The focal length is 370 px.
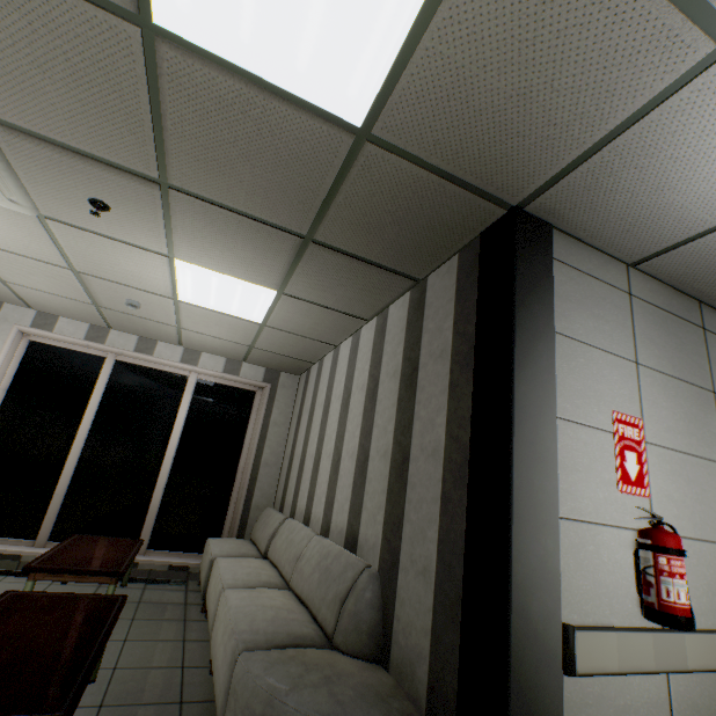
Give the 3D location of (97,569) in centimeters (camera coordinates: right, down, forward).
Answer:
(-242, 196, 342)

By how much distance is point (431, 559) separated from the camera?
2089 mm

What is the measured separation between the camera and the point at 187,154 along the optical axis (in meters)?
2.17

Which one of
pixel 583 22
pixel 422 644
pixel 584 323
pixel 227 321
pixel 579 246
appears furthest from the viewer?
pixel 227 321

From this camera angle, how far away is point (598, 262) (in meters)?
2.43

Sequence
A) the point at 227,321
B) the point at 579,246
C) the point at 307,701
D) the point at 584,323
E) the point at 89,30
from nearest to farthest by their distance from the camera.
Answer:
the point at 89,30, the point at 307,701, the point at 584,323, the point at 579,246, the point at 227,321

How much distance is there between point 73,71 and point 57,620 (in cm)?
315

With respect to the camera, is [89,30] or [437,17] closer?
[437,17]

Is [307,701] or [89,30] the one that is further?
[307,701]

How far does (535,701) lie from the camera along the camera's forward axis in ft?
4.83

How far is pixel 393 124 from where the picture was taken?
71.2 inches

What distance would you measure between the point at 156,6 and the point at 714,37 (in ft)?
6.85

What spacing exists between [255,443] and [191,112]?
16.4 ft

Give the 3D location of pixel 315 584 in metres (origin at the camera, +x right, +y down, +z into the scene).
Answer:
(-0.34, 1.82, 2.98)

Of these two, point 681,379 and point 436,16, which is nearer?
point 436,16

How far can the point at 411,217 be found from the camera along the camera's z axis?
7.85ft

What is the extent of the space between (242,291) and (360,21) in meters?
2.68

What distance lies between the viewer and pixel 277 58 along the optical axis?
5.23 ft

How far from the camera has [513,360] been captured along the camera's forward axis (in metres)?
1.88

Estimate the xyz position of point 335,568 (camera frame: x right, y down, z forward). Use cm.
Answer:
(-18, 165, 290)

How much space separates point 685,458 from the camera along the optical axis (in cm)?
229

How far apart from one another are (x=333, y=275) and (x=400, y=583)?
235 cm

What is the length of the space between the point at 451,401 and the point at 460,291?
767 millimetres
